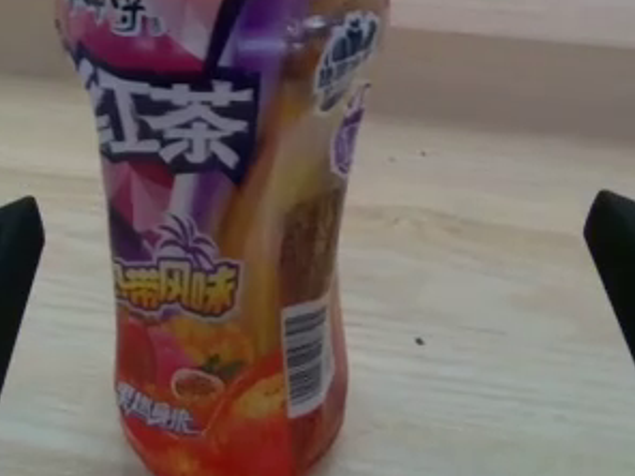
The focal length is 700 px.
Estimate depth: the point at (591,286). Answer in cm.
That's 25.2 centimetres.

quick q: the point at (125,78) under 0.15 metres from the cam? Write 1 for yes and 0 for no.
1

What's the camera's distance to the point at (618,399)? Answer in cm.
21.4 centimetres or so.

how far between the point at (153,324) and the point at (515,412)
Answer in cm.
About 11.6 centimetres, straight-line.

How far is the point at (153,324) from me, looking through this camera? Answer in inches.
It's about 5.7 inches away.

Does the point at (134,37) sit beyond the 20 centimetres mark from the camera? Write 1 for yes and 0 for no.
0

